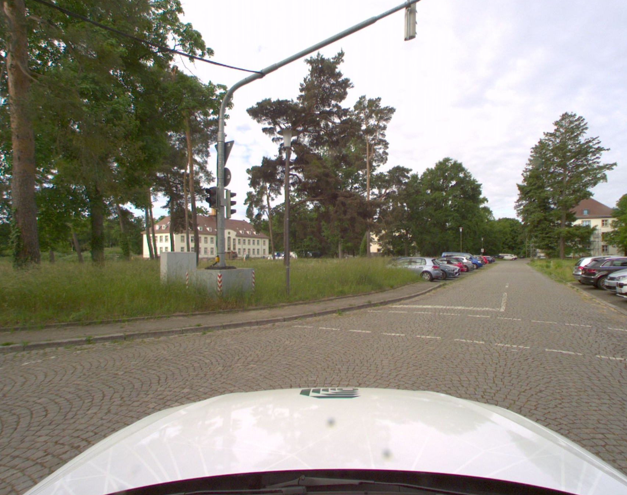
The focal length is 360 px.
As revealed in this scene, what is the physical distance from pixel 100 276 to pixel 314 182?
702 inches

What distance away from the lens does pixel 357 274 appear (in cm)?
1458

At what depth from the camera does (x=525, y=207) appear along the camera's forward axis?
242 ft

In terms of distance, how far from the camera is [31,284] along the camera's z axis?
9.36 metres

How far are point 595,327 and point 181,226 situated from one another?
2393 inches

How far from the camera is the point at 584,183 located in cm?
6604

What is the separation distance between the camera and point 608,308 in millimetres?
10644

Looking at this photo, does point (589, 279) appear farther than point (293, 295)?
Yes

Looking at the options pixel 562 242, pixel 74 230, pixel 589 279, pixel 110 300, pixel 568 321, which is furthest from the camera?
pixel 562 242

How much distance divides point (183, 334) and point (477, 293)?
1149 cm

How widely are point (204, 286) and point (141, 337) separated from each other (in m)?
2.61

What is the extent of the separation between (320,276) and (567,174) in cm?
7772

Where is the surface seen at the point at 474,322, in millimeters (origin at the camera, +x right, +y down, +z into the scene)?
(3594, 1661, 7827)

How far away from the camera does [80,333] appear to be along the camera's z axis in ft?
24.7

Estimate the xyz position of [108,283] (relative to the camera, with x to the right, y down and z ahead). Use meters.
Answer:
(-5.63, 0.97, 9.99)

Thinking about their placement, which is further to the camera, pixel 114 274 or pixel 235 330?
pixel 114 274

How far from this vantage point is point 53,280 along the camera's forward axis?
866cm

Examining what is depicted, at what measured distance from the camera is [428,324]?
785 cm

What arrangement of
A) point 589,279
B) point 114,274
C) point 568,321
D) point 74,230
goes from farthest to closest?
point 74,230, point 589,279, point 114,274, point 568,321

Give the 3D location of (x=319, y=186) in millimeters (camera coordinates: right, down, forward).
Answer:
(494, -4394, 26313)

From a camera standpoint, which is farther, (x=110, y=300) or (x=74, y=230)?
(x=74, y=230)

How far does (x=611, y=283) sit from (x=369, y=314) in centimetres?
1056

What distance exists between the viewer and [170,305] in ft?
30.4
